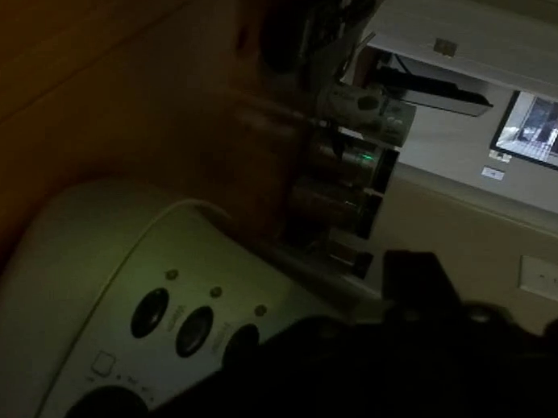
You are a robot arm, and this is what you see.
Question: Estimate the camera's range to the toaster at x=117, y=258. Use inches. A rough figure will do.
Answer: 8 inches

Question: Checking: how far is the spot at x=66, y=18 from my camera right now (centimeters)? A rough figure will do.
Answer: 20 centimeters

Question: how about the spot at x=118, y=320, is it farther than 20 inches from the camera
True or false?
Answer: false

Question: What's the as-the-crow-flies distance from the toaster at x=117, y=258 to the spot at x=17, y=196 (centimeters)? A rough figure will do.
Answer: 4 centimeters

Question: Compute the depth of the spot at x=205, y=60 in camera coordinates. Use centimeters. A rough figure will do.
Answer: 30 centimeters

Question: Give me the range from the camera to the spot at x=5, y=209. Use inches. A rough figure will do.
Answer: 8 inches

